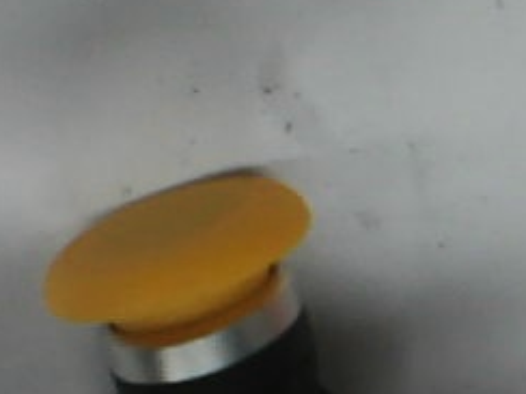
1. The length of the yellow cap at (190, 252) is what, in mm?
Approximately 39 mm.
